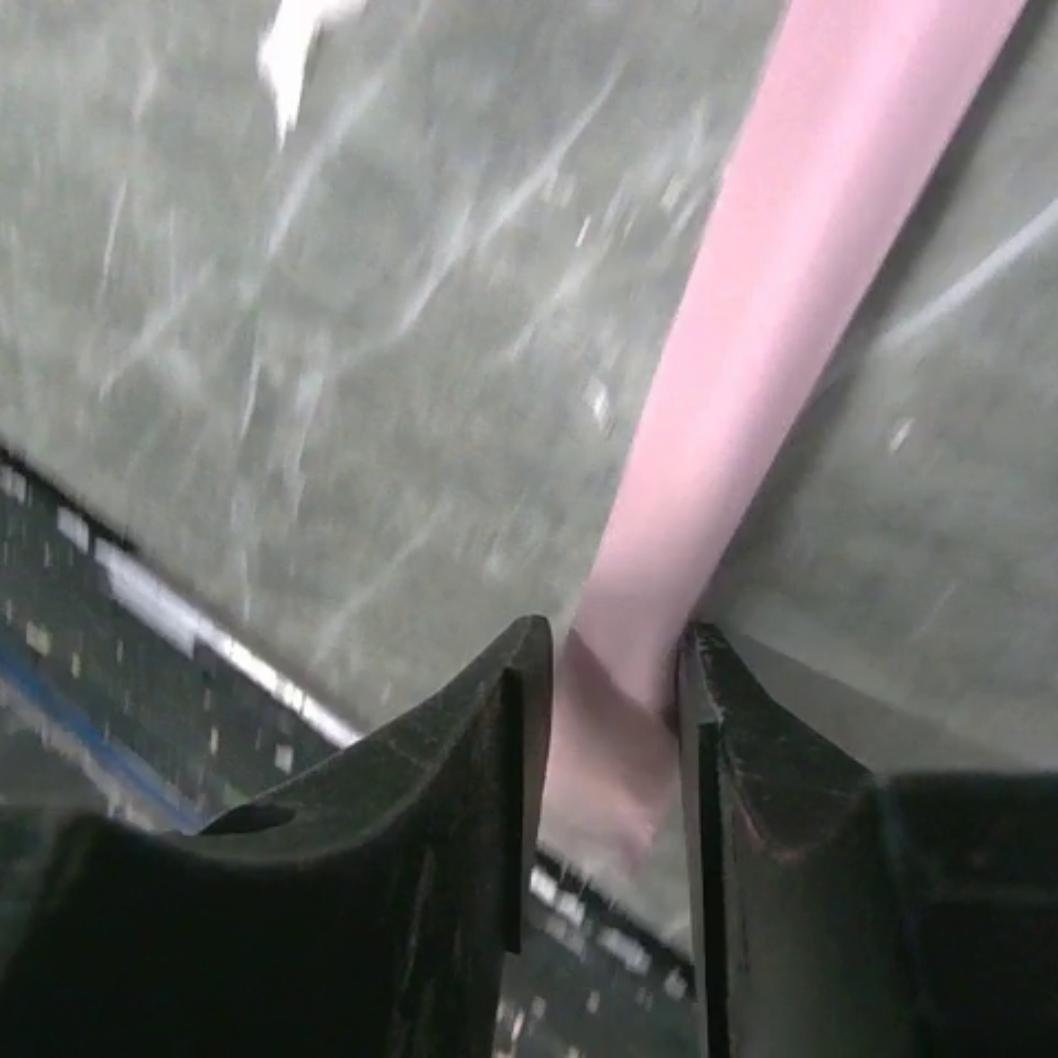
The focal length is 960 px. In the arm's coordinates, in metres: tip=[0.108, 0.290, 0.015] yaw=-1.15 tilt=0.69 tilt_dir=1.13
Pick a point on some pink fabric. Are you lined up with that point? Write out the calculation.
Pink fabric: pixel (878, 67)
Where the gripper would land if lowered straight down: (634, 628)
Error right in the image ~ 0.035 m
Error up in the image ~ 0.080 m
Image right, in the arm's axes = (cos(yaw), sin(yaw)) = (cos(-1.15), sin(-1.15)) = (0.408, -0.913)
Image up, in the arm's axes = (-sin(yaw), cos(yaw)) = (0.913, 0.408)
Move = error right * image right + error up * image up = 0.035 * (0.408, -0.913) + 0.080 * (0.913, 0.408) = (0.087, 0.001) m
Goal = tip + move = (0.108, 0.290) + (0.087, 0.001) = (0.195, 0.291) m
Distance to move = sqrt(0.087**2 + 0.001**2) = 0.087 m
Lined up (within 0.02 m)? 0.087 >= 0.02, so no
